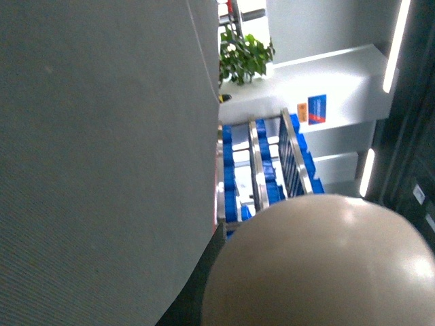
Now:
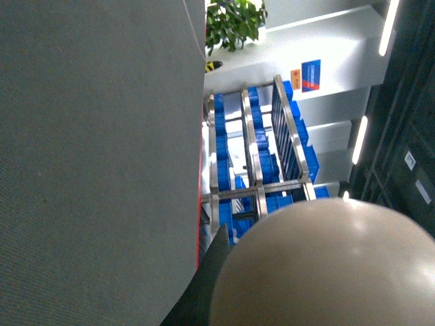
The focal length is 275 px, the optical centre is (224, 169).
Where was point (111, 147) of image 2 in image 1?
[144, 209]
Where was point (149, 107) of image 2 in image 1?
[174, 162]
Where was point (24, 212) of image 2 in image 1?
[81, 286]
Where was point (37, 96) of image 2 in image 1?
[92, 176]
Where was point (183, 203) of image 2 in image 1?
[200, 249]
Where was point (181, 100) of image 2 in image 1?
[198, 147]
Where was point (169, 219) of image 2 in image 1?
[188, 269]
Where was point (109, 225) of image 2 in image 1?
[141, 286]
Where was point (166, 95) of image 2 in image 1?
[187, 145]
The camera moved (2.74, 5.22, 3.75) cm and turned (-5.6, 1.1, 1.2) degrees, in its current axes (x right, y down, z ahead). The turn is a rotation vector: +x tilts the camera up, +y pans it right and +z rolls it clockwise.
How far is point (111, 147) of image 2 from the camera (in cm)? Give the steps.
In image 1: (144, 209)
Lens distortion: small
With the camera's turn undone = (144, 209) rotated by (5.6, -1.1, -1.2) degrees = (140, 184)
Disparity in y = 184 − 147 = 37 px
Pixels from centre = 184 − 169 = 15 px
Depth = (focal length × move down − pixels from centre × move ahead) / disparity = (275 × 5.22 − 15 × 3.75) / 37 = (1435.5 − 56.25) / 37 = 1379.25 / 37 = 37.3 cm
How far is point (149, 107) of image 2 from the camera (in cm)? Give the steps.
In image 1: (174, 162)
Lens distortion: small
With the camera's turn undone = (174, 162) rotated by (5.6, -1.1, -1.2) degrees = (168, 136)
Disparity in y = 136 − 107 = 29 px
Pixels from centre = 136 − 169 = -33 px
Depth = (focal length × move down − pixels from centre × move ahead) / disparity = (275 × 5.22 − (-33) × 3.75) / 29 = (1435.5 − (-123.75)) / 29 = 1559.25 / 29 = 53.8 cm
